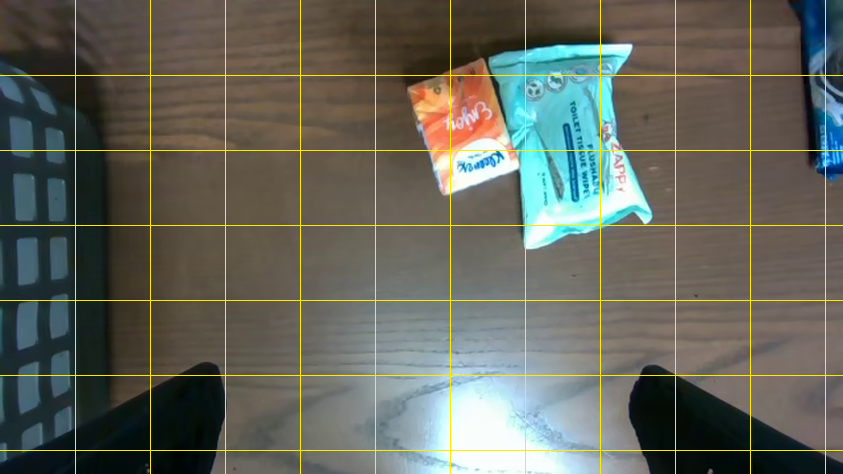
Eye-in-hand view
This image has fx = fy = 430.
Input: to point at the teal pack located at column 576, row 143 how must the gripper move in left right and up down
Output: Right 9.1cm; up 1.1cm.
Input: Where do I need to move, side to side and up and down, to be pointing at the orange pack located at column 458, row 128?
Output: Right 2.2cm; up 1.5cm.
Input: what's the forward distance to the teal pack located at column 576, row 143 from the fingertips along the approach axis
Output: 18.6cm.
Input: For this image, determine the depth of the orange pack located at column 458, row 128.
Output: 27.1cm.
